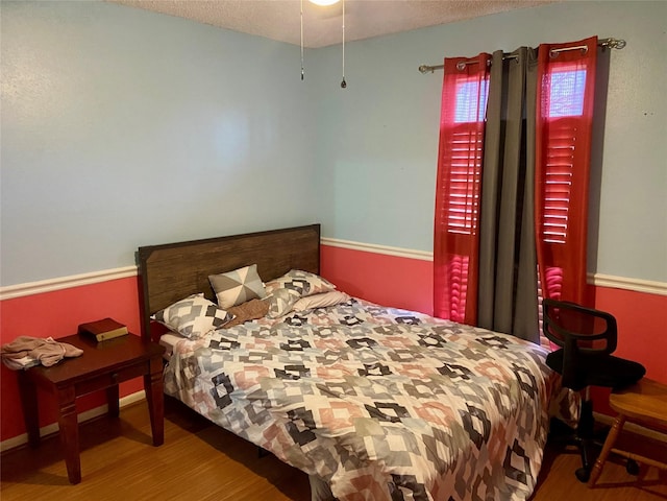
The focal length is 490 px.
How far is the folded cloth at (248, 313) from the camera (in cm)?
320.2
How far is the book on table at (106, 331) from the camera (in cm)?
274.4
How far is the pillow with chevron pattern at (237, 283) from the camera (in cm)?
329.5
